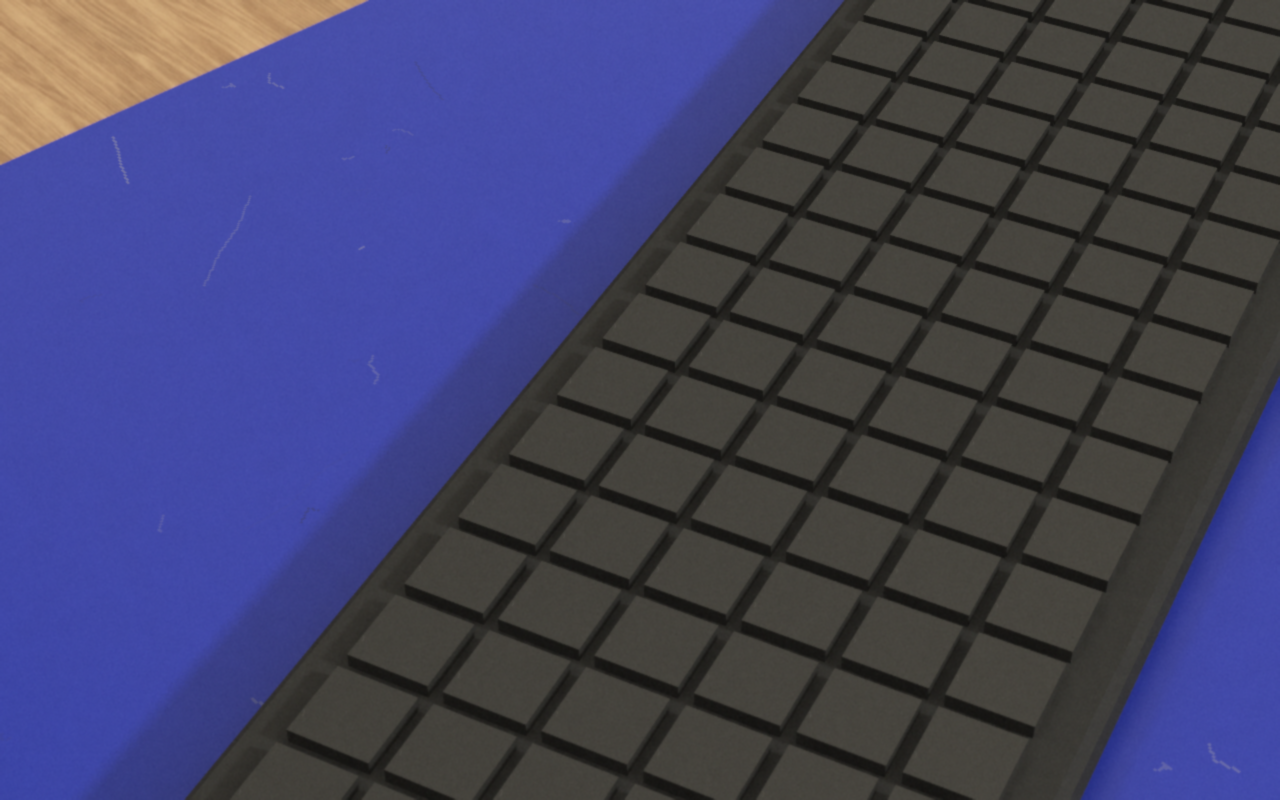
Say how far the spot at pixel [1114, 27] is from the keyboard @ [848, 442]. I need it in mm. Answer in JSON.
=> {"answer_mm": 159}
how far the spot at pixel [925, 593] from the spot at pixel [939, 461]
I need it in mm. Answer in JSON.
=> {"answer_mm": 35}
Find the depth of the keyboard @ [848, 442]. I need it in mm. Answer in JSON.
=> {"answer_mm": 459}
Report the depth value at the spot at pixel [1117, 101]. I need it in mm. Answer in JSON.
=> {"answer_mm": 540}
